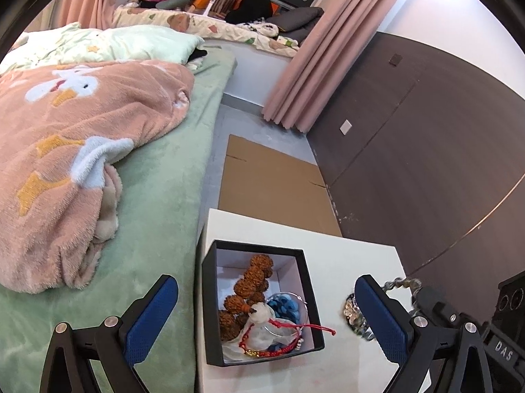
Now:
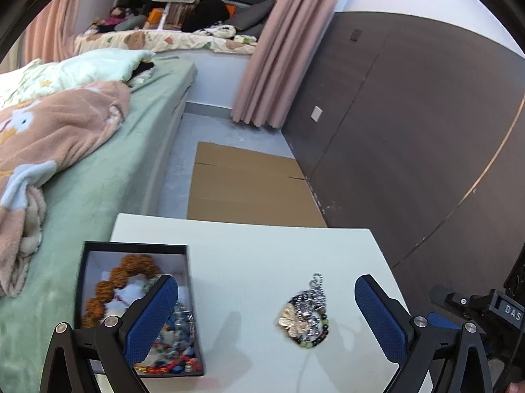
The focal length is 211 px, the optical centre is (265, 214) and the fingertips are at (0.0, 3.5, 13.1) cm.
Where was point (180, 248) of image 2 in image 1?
[297, 251]
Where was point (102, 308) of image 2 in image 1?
[247, 306]
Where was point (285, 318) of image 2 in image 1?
[347, 310]
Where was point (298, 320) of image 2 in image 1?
[355, 312]
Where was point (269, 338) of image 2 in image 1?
[335, 324]
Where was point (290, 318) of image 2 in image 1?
[350, 310]
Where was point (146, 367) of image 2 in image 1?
[260, 351]
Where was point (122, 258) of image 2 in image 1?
[253, 258]
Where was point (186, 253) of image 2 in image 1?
[303, 256]
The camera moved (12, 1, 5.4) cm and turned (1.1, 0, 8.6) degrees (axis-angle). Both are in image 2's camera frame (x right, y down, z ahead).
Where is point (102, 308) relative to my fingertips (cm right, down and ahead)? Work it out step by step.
In image 1: (247, 306)
Lens distortion: too large to triangulate
Estimated depth ≈ 11.2 cm
Right of the camera ≈ -12.3 cm
Down from the camera ≈ 7.1 cm
From the fingertips = (right, down, depth) - fingertips = (-12.3, 7.1, 11.2) - (0.0, 3.5, 13.1) = (-12.3, 3.6, -1.9) cm
Between the fingers? no
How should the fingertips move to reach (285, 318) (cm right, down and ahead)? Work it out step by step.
In image 1: (347, 310)
Lens distortion: too large to triangulate
Estimated depth ≈ 21.8 cm
Right of the camera ≈ 2.3 cm
Down from the camera ≈ 11.8 cm
From the fingertips = (right, down, depth) - fingertips = (2.3, 11.8, 21.8) - (0.0, 3.5, 13.1) = (2.3, 8.3, 8.7) cm
Between the fingers? no
